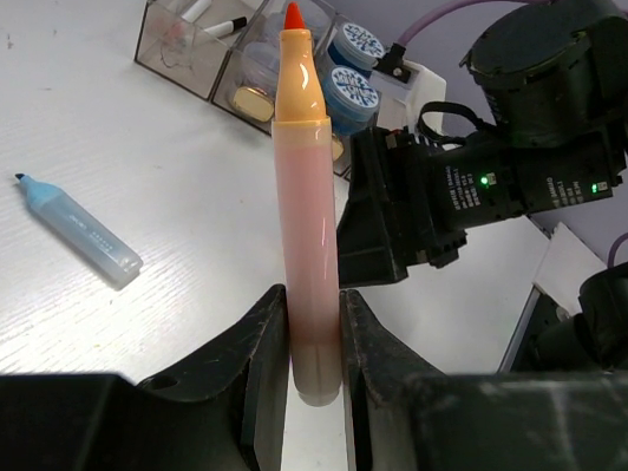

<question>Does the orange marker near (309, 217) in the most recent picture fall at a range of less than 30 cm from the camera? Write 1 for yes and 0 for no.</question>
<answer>1</answer>
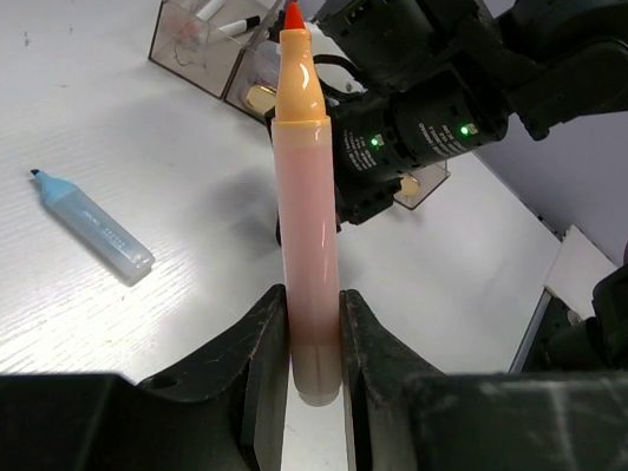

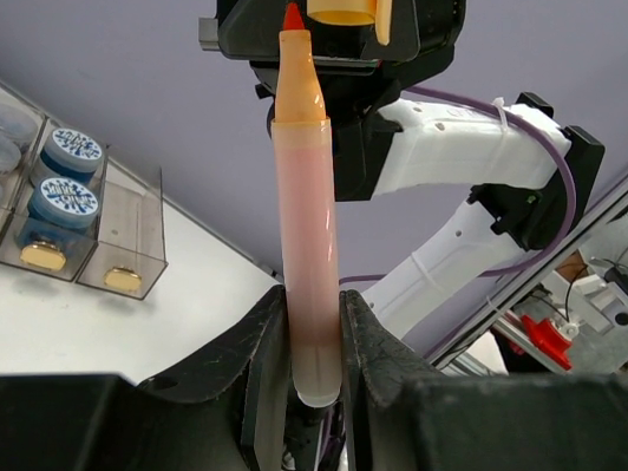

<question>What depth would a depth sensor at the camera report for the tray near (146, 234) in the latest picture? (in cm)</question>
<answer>63.1</answer>
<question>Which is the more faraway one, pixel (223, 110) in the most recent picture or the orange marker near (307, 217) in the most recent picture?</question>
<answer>pixel (223, 110) in the most recent picture</answer>
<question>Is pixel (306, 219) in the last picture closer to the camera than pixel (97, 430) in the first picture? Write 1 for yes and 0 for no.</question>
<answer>0</answer>
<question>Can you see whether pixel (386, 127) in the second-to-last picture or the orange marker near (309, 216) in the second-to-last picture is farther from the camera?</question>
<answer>pixel (386, 127) in the second-to-last picture</answer>
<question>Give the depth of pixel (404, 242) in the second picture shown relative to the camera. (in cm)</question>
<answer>48.5</answer>
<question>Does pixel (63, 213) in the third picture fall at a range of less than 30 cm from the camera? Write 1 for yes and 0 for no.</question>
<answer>0</answer>
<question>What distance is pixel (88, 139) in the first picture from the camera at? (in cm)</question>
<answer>37.4</answer>
